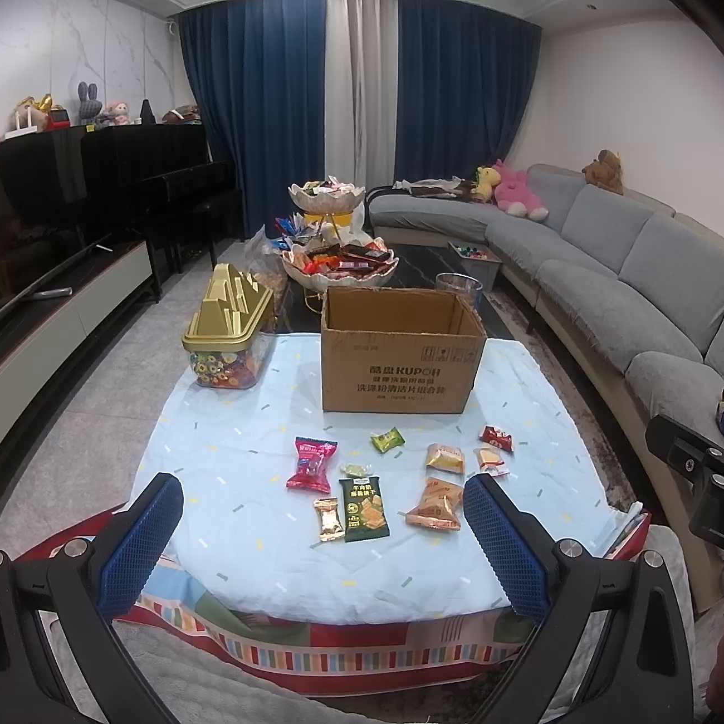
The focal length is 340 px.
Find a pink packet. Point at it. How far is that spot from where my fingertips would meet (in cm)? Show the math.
Where the fingertips would meet: at (322, 468), depth ≈ 13.1 cm
Pink packet: at (310, 465), depth ≈ 42.8 cm
Ahead = object depth − fingertip depth = 42.8 − 13.1 = 29.7 cm
Right of the fingertips ≈ -1.6 cm
Down from the fingertips ≈ 7.6 cm
Distance = √(ahead² + right² + down²) = √(29.7² + (-1.6)² + 7.6²) = 30.7 cm
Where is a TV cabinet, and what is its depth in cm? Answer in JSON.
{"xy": [48, 312], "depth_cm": 98.6}
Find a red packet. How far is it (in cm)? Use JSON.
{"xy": [497, 439], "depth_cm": 46.6}
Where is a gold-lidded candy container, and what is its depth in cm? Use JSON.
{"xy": [226, 340], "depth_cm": 52.6}
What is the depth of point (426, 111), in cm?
203.7
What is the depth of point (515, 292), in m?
1.771
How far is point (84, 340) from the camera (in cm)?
122.0
